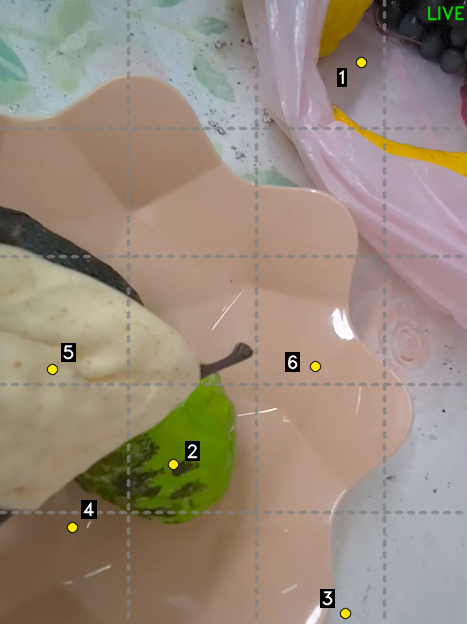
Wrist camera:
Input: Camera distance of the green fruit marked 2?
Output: The depth is 5.5 in.
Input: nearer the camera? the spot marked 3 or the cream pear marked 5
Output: The cream pear marked 5 is in front.
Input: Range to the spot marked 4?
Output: The spot marked 4 sits about 6.9 in away.
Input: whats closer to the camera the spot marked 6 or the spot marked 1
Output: The spot marked 6 is nearer the lens.
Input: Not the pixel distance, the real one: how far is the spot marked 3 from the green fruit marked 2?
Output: Looks like 6.2 in.
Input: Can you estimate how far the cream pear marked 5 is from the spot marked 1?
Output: My estimate is 13.4 in.
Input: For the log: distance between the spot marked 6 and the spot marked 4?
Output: About 5.3 in apart.
